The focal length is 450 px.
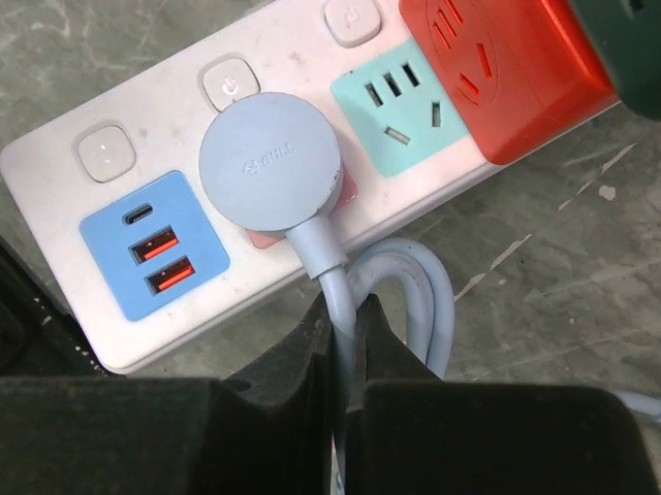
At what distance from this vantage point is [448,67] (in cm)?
12.1

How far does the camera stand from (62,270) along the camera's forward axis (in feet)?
0.443

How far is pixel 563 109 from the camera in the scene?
0.089 m

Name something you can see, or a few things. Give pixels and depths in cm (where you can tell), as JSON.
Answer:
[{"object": "pale-blue cable", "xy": [319, 254]}, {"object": "plug", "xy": [269, 162], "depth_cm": 11.4}]

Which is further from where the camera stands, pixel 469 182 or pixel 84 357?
pixel 84 357

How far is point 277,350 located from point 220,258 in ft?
0.150

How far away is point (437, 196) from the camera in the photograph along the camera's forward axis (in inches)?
5.09

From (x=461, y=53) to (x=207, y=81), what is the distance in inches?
2.90

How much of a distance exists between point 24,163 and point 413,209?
115mm

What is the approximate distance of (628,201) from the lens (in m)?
0.186

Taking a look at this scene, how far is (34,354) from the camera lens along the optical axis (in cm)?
27.8

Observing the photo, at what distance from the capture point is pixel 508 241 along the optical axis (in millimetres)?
202

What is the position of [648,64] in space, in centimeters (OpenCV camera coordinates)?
(4.8, -2.8, 6.3)

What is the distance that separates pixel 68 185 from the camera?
0.448 ft

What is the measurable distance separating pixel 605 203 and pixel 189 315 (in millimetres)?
177

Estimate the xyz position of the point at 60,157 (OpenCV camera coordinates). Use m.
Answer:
(-0.079, -0.027, 0.137)

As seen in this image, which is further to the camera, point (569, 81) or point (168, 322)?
point (168, 322)

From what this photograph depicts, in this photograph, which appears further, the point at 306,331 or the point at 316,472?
the point at 306,331
